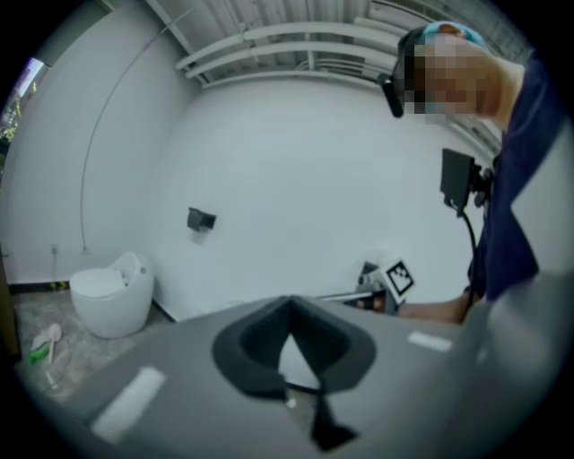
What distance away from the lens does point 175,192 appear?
37.30 inches

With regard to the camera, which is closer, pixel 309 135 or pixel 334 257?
pixel 334 257

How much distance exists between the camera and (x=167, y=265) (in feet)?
2.981

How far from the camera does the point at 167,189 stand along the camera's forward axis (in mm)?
975

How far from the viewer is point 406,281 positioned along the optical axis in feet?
0.605

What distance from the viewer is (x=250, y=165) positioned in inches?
32.90

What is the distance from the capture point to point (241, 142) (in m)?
0.869

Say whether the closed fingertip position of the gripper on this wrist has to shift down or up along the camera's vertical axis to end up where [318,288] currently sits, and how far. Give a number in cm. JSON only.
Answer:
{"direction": "down", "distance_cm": 27.7}

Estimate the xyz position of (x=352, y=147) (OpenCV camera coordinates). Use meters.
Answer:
(0.409, -0.525, 0.738)

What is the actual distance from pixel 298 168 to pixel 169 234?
1.145 meters

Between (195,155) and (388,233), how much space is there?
154.5 cm

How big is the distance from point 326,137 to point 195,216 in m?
0.997

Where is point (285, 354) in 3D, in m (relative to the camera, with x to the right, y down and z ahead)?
(-0.019, 0.763, 0.646)

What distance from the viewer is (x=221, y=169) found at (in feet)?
2.872

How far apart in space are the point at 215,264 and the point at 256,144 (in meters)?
0.874

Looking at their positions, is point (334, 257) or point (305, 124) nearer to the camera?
point (334, 257)

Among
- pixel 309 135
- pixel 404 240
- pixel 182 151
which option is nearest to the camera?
pixel 404 240

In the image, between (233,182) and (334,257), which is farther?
(233,182)

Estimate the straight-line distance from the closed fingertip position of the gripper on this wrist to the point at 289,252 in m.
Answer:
0.647

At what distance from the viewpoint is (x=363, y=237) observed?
2.278 feet

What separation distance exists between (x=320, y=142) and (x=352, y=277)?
853 mm

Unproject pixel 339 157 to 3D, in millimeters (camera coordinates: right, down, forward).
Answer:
(312, -445, 747)

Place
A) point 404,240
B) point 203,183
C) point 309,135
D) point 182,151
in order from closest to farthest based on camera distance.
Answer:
point 404,240, point 309,135, point 203,183, point 182,151

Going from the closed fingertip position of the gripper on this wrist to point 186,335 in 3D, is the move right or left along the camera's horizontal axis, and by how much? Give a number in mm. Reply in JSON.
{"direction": "left", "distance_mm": 61}

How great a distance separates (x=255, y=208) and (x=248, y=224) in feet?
0.348

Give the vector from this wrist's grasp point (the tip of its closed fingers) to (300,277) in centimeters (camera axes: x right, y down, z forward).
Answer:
(5.5, 21.8, 62.3)

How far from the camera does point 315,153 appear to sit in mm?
771
